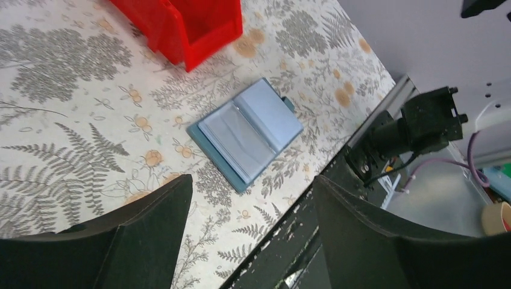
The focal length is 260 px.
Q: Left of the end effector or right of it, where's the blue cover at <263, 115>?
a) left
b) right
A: b
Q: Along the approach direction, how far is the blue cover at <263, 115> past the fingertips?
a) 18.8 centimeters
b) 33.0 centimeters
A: a
